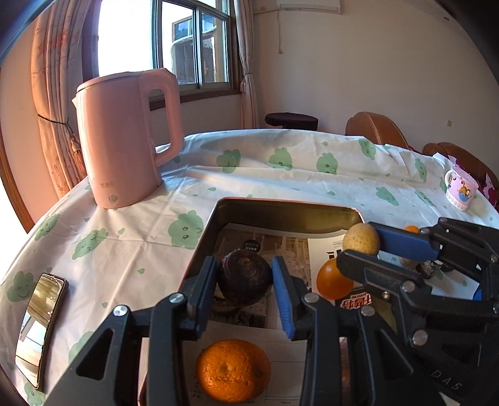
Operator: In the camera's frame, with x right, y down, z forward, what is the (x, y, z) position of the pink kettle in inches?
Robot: -7.0, -4.5, 8.9
